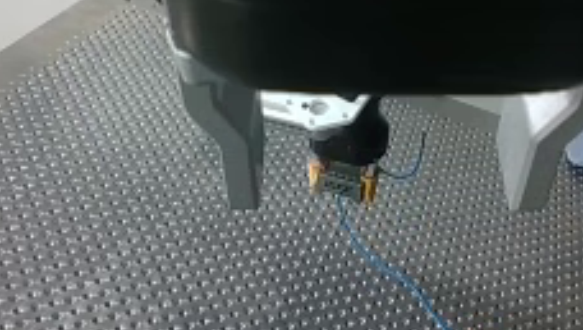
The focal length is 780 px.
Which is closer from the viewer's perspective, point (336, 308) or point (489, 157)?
point (336, 308)

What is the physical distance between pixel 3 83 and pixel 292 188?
1.161ft

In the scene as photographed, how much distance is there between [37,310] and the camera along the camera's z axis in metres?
0.66

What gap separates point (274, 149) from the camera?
3.023 ft

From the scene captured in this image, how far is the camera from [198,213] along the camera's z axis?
2.623 feet

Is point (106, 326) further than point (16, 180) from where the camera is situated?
No

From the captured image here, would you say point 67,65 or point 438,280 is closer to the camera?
point 438,280

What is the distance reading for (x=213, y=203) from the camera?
817mm

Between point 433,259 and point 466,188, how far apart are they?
15.5 cm

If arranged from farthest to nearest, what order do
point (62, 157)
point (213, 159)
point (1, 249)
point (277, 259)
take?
point (213, 159), point (62, 157), point (277, 259), point (1, 249)

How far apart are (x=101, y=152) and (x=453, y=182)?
419 mm

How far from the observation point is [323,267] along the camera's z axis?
777 millimetres

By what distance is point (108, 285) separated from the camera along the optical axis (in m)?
0.70

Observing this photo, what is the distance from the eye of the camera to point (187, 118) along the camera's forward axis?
3.053 ft

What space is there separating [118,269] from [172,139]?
0.22 meters

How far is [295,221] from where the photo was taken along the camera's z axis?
2.702ft

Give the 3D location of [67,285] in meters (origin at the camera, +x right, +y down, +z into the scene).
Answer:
(-0.194, 0.104, 0.688)

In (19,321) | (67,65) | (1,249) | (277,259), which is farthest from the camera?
(67,65)

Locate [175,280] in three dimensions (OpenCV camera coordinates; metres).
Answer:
(-0.106, 0.105, 0.719)

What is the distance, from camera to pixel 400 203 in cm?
88.9

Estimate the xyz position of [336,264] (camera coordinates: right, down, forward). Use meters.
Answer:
(0.045, 0.101, 0.783)

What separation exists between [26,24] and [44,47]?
996 mm

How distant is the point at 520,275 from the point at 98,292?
441 mm
